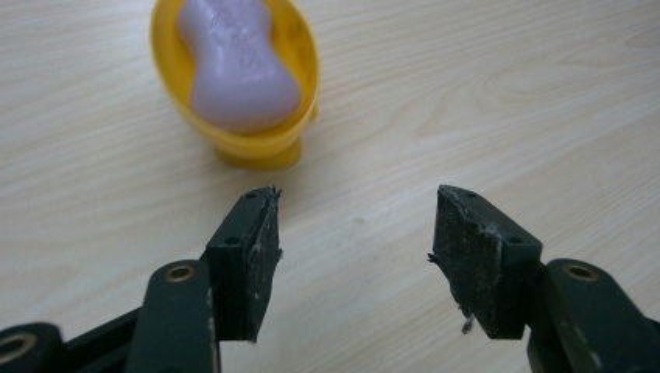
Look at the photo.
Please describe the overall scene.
The photo looks down at a light-coloured surface from above a black two-fingered gripper, whose fingers are apart. Beyond the fingers, near the top of the view, a pale purple bar of soap rests in a yellow holder.
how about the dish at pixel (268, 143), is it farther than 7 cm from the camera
Yep.
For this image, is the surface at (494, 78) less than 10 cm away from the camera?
Nope.
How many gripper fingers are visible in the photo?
Two gripper fingers are visible.
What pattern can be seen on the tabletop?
A pale wood grain
